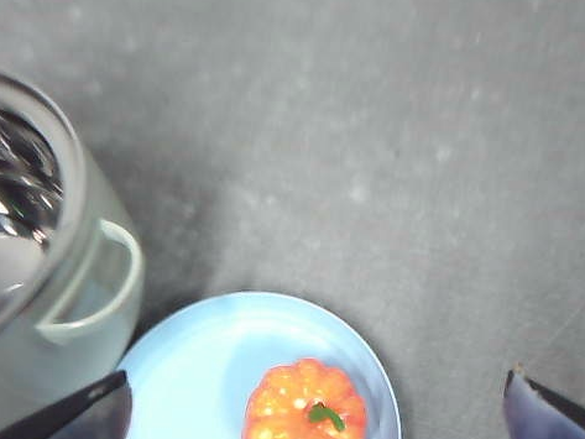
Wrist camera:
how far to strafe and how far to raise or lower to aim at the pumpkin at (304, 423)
9 mm to the left, then 130 mm down
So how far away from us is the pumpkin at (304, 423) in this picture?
334 mm
